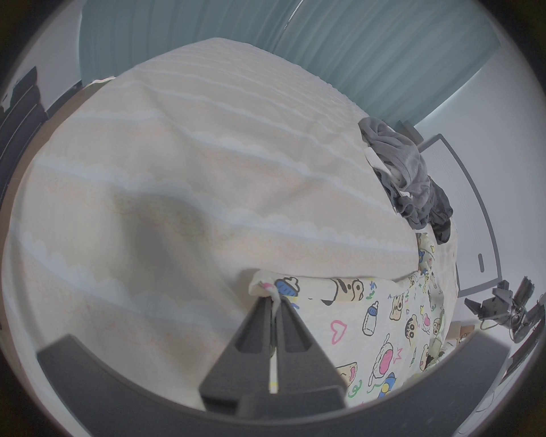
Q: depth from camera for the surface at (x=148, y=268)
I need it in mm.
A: The camera is 70 millimeters from the surface at (x=148, y=268).
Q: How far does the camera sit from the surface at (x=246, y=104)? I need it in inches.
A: It's roughly 7.2 inches from the lens.
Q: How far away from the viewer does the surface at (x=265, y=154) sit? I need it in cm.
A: The depth is 15.1 centimeters.
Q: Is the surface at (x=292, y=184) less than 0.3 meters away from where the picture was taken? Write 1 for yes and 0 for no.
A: 1
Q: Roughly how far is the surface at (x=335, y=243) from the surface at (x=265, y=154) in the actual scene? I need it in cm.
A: 12.0 centimeters
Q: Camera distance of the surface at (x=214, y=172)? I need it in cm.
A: Maybe 11.6 centimeters.
